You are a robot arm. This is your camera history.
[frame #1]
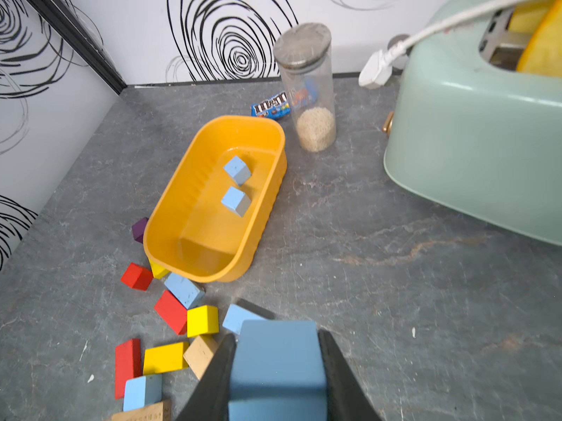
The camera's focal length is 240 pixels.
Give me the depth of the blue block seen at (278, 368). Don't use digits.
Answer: eight centimetres
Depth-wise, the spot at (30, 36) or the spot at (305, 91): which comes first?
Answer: the spot at (305, 91)
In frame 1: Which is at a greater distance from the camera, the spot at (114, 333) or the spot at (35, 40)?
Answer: the spot at (35, 40)
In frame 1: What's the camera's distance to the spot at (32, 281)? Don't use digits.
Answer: forty-five centimetres
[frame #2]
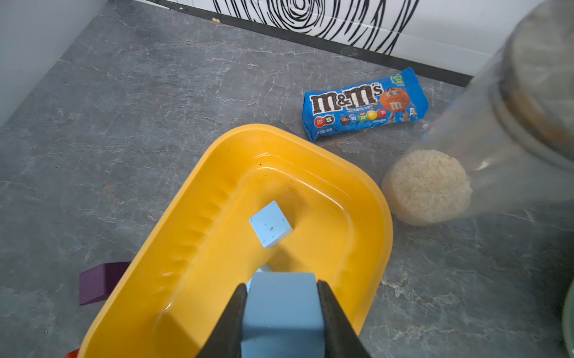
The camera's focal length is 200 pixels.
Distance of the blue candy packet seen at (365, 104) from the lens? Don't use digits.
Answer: twenty-three centimetres
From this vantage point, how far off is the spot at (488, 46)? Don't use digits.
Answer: twenty-three centimetres
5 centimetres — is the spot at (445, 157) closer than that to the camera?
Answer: no
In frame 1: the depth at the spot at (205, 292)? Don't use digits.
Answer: thirty-four centimetres
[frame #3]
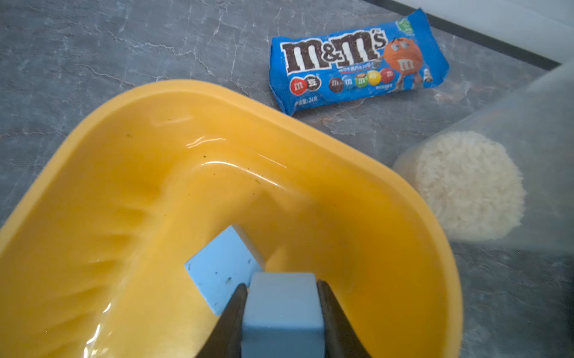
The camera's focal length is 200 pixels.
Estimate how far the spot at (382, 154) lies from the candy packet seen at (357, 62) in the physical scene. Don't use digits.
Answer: seven centimetres
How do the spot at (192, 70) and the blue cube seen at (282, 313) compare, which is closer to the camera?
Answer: the blue cube seen at (282, 313)
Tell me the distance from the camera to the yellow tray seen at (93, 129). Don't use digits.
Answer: eight centimetres
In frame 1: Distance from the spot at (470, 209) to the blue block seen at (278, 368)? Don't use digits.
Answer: twenty-nine centimetres
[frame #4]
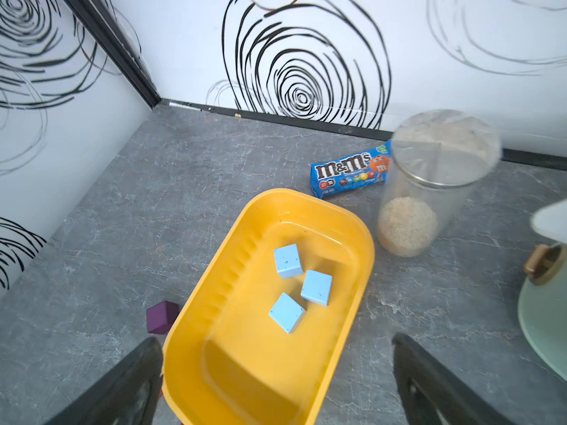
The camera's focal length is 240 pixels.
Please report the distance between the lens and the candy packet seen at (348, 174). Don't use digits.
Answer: thirty-five centimetres
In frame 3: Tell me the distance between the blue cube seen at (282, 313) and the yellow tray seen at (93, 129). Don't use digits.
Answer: ten centimetres
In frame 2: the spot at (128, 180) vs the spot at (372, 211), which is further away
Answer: the spot at (128, 180)
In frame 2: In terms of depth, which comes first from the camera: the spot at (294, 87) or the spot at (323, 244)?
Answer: the spot at (323, 244)
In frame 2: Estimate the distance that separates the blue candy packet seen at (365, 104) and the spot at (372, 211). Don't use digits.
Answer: thirteen centimetres
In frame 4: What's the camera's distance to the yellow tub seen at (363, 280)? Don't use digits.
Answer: twenty-three centimetres
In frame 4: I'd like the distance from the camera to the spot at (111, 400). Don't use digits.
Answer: six centimetres
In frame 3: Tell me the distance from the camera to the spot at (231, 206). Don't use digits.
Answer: fourteen centimetres
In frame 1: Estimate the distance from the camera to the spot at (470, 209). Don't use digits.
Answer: twenty-seven centimetres
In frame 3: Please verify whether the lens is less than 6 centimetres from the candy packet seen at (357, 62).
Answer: no
